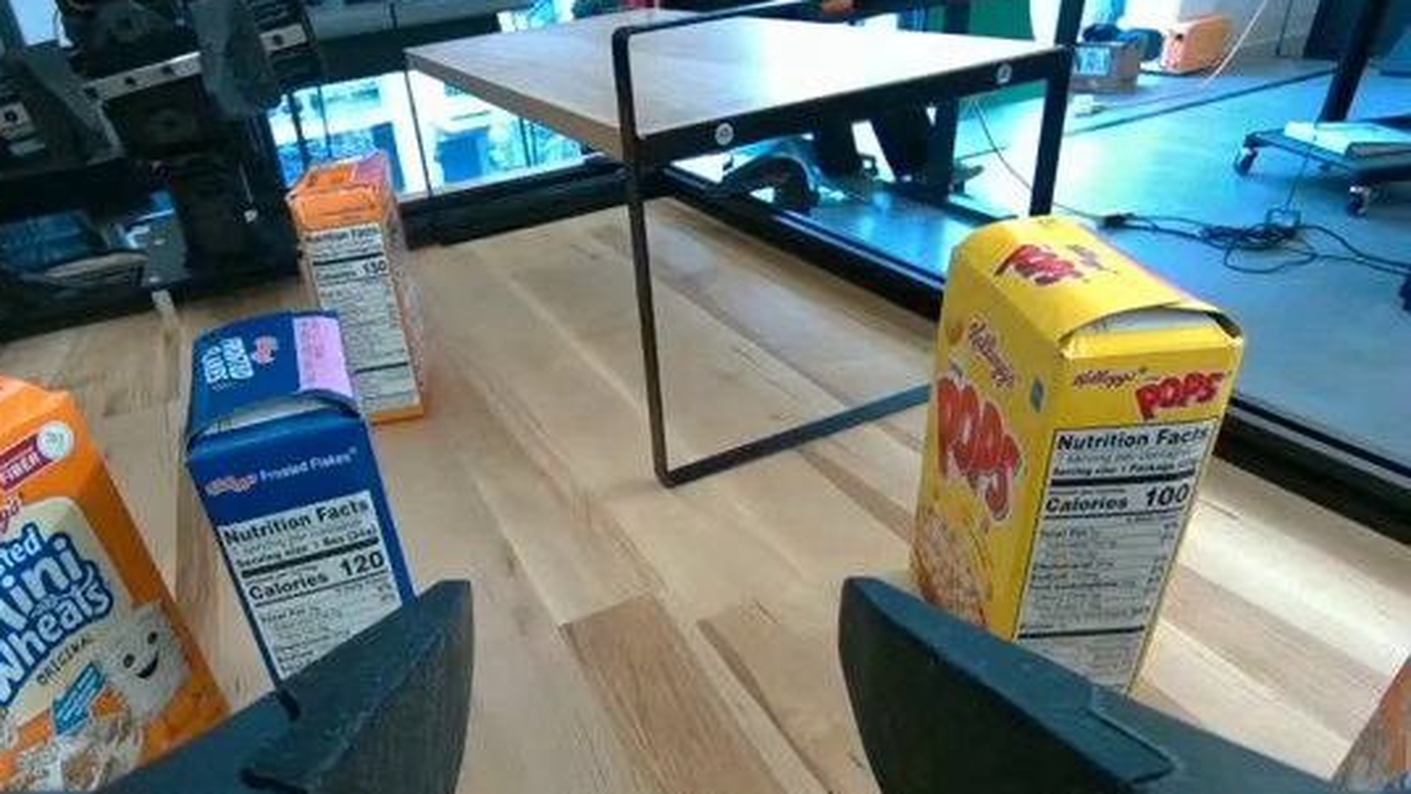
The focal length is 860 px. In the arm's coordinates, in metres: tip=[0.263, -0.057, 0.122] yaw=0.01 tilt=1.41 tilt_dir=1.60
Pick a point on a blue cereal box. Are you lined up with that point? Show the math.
Blue cereal box: at (282, 464)
Where the gripper would land, going straight down: below the picture
Gap right in the picture ≈ -0.084 m
Gap up in the picture ≈ 0.085 m
Picture right, in the arm's axes = (cos(yaw), sin(yaw)) = (cos(0.01), sin(0.01)) = (1.000, 0.010)
Picture up, in the arm's axes = (-sin(yaw), cos(yaw)) = (-0.010, 1.000)
Move = gap right * picture right + gap up * picture up = -0.084 * (1.000, 0.010) + 0.085 * (-0.010, 1.000) = (-0.085, 0.084) m
Target = tip + move = (0.263, -0.057) + (-0.085, 0.084) = (0.178, 0.027) m
Length of the move = sqrt((-0.085)^2 + 0.084^2) = 0.120 m
Lined up (within 0.02 m)? 0.120 >= 0.02, so no
